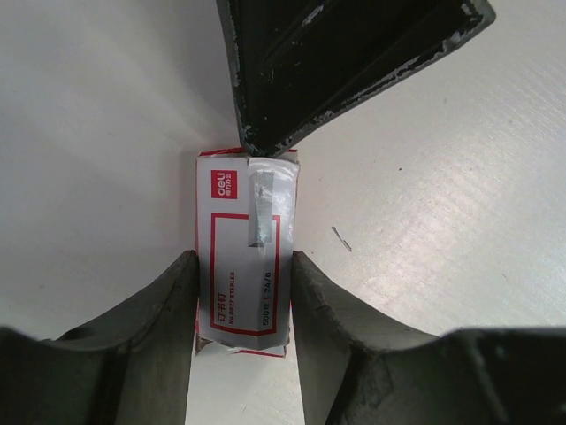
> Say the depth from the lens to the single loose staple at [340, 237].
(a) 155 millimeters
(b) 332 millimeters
a
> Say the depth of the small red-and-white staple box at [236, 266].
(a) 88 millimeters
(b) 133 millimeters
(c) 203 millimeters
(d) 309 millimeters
b
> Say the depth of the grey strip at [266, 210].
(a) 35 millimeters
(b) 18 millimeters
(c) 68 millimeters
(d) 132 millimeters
d
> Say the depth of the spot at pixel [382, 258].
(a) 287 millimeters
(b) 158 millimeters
b
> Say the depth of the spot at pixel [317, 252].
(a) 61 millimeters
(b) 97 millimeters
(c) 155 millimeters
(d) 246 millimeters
c
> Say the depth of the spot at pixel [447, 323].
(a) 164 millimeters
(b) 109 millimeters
a
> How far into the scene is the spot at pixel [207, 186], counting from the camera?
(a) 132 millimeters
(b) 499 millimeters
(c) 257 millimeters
a
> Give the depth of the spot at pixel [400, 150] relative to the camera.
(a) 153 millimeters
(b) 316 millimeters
a
